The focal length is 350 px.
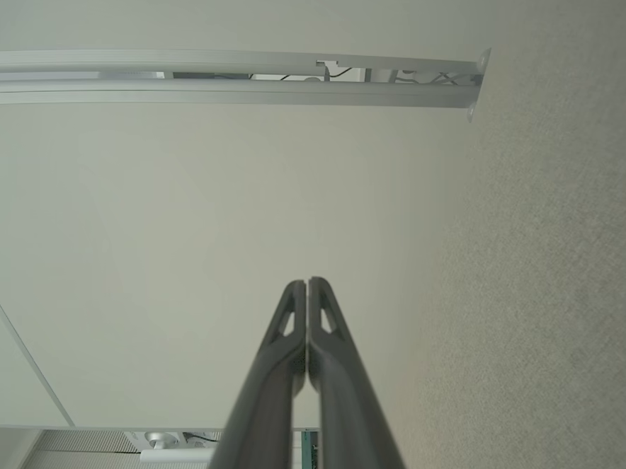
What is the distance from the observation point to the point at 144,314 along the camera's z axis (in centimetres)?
80.5

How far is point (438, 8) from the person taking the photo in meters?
0.545

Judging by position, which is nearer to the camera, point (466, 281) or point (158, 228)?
point (466, 281)

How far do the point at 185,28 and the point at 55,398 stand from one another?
1.036 metres

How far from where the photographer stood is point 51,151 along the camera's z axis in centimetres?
61.8

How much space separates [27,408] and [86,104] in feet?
3.111

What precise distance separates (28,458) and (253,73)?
364.0 cm

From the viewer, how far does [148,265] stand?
0.743 m

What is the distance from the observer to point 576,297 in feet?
0.608

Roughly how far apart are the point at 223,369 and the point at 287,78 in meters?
0.727

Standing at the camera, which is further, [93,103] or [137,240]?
[137,240]

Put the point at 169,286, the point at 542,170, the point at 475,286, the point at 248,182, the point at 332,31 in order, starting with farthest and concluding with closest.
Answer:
the point at 169,286 > the point at 248,182 > the point at 332,31 > the point at 475,286 > the point at 542,170

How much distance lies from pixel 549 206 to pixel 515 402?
0.435 feet

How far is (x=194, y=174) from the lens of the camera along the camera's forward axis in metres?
0.662

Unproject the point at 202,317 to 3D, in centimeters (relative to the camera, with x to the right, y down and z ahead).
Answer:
(-26.9, 20.2, 82.3)

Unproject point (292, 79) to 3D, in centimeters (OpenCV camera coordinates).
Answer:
(-3.5, -26.1, 60.5)

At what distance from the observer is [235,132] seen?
2.070 ft

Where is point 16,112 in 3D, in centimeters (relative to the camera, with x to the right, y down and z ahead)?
(-50.9, -21.1, 58.7)

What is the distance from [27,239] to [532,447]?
88.2 centimetres

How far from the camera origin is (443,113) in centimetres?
61.8

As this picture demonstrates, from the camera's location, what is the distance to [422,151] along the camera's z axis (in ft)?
2.131

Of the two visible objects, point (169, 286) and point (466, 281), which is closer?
point (466, 281)

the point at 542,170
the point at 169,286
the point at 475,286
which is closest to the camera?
the point at 542,170
